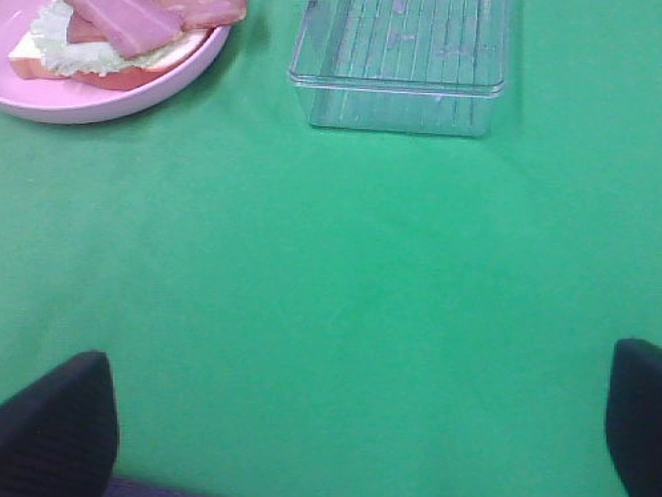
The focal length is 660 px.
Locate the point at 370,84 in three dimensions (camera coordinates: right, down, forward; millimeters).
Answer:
(23, -97, 388)

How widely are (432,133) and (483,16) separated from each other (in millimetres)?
118

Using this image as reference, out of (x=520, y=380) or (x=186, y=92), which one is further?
(x=186, y=92)

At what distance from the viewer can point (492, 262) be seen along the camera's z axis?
36.2 centimetres

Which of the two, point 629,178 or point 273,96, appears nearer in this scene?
point 629,178

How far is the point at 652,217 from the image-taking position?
1.205 feet

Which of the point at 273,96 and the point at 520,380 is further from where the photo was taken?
the point at 273,96

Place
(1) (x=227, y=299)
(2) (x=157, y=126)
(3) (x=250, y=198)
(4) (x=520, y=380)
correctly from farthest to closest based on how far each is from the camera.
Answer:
1. (2) (x=157, y=126)
2. (3) (x=250, y=198)
3. (1) (x=227, y=299)
4. (4) (x=520, y=380)

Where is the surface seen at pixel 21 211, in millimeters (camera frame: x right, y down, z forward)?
(-187, -22, 412)

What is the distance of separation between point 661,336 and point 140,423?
26.1 centimetres

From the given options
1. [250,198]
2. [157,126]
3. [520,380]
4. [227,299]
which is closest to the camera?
[520,380]

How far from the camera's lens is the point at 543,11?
466mm

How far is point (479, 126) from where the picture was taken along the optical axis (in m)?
0.40

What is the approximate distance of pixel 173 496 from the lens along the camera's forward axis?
1.034 feet

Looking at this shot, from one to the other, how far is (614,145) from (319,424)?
0.24 m

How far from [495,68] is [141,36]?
23.4 centimetres

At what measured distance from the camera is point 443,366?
1.096 feet

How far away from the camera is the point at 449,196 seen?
388mm

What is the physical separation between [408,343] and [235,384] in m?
0.09

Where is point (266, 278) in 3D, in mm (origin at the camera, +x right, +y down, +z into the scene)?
(-36, 16, 371)

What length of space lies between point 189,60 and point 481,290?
235 millimetres

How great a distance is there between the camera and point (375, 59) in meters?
0.46

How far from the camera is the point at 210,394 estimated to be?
339 mm
